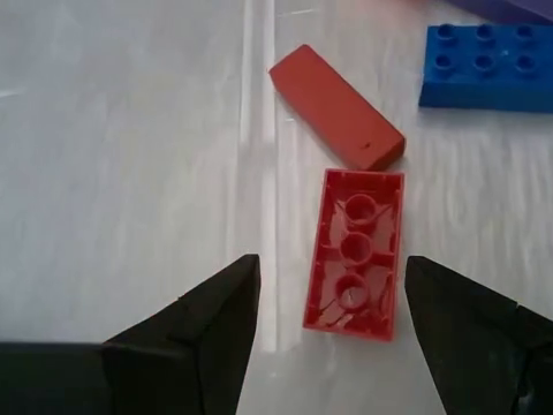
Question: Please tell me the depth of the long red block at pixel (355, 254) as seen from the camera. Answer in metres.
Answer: 0.144

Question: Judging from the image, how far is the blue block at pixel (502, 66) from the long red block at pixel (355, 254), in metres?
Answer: 0.103

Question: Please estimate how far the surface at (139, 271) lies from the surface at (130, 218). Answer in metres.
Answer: 0.030

